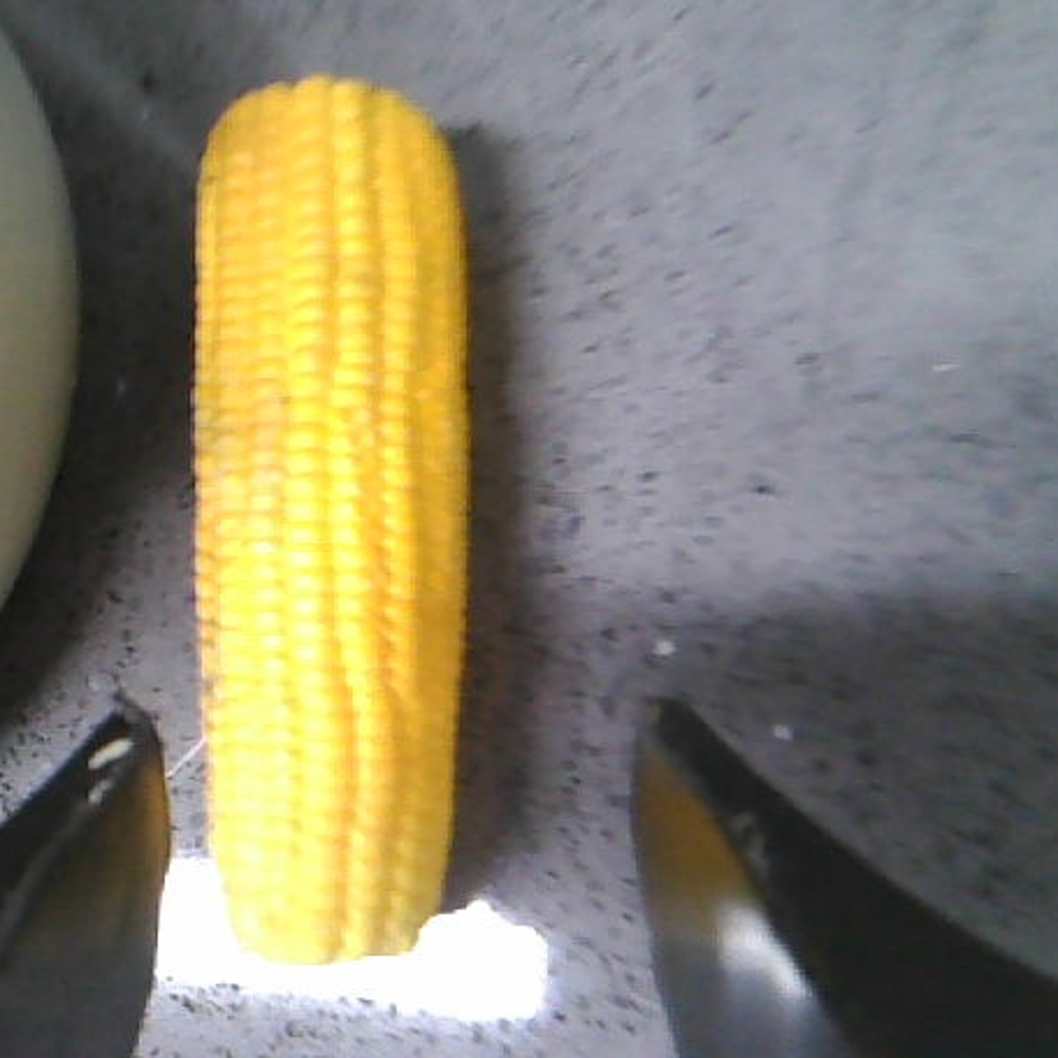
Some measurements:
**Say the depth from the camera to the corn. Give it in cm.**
18.8 cm

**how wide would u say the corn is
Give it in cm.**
4.6 cm

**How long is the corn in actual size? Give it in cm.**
14.9 cm

